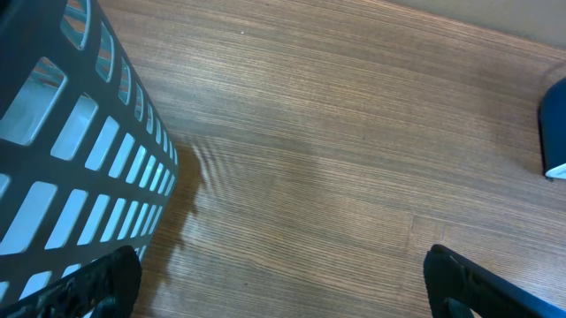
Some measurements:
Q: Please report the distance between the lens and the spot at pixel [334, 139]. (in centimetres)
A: 34.3
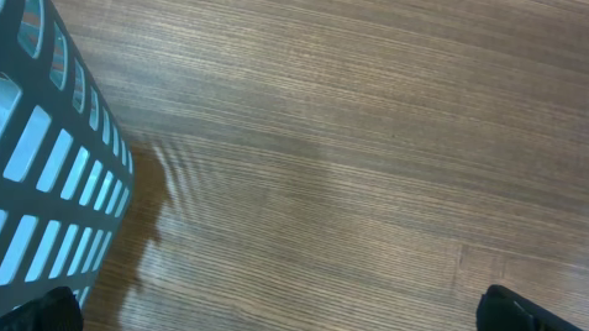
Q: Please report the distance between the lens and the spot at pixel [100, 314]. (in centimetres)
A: 29.3
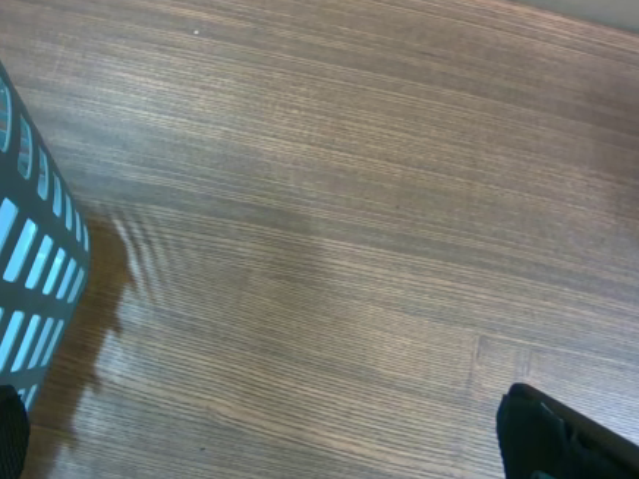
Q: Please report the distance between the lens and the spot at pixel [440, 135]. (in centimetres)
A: 37.6
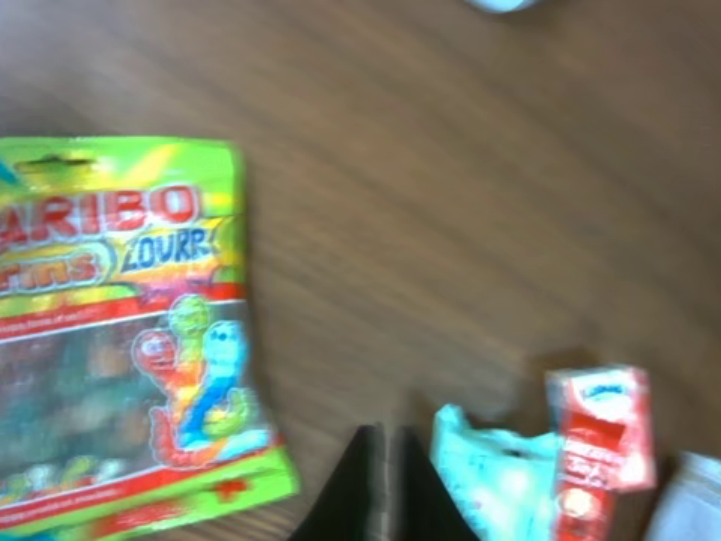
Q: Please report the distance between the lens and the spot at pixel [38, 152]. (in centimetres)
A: 21.4
